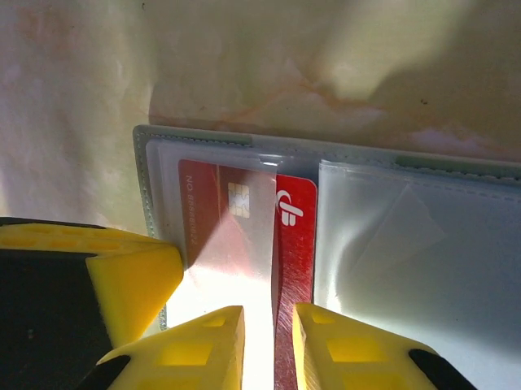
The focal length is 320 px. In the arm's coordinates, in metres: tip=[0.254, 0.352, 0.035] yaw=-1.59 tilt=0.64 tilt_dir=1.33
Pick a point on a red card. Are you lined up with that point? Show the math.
Red card: pixel (295, 244)
Going straight down, the gripper lands at: (293, 295)
Gap right in the picture: about 0.001 m
Gap up in the picture: about 0.019 m
Picture right, in the arm's axes = (cos(yaw), sin(yaw)) = (cos(-1.59), sin(-1.59)) = (-0.019, -1.000)
Picture up, in the arm's axes = (-sin(yaw), cos(yaw)) = (1.000, -0.019)
Move = gap right * picture right + gap up * picture up = 0.001 * (-0.019, -1.000) + 0.019 * (1.000, -0.019) = (0.019, -0.001) m
New position = tip + move = (0.254, 0.352) + (0.019, -0.001) = (0.273, 0.351) m
Distance to move = sqrt(0.019^2 + (-0.001)^2) = 0.019 m
Lined up (within 0.02 m)? 0.019 < 0.02, so yes
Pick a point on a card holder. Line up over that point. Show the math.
Card holder: pixel (342, 211)
Going straight down, the gripper lands at: (293, 295)
Gap right in the picture: about 0.015 m
Gap up in the picture: about 0.032 m
Picture right, in the arm's axes = (cos(yaw), sin(yaw)) = (cos(-1.59), sin(-1.59)) = (-0.019, -1.000)
Picture up, in the arm's axes = (-sin(yaw), cos(yaw)) = (1.000, -0.019)
Move = gap right * picture right + gap up * picture up = 0.015 * (-0.019, -1.000) + 0.032 * (1.000, -0.019) = (0.032, -0.016) m
New position = tip + move = (0.254, 0.352) + (0.032, -0.016) = (0.286, 0.336) m
Distance to move = sqrt(0.032^2 + (-0.016)^2) = 0.036 m
Lined up before the move (within 0.02 m)? 0.036 >= 0.02, so no
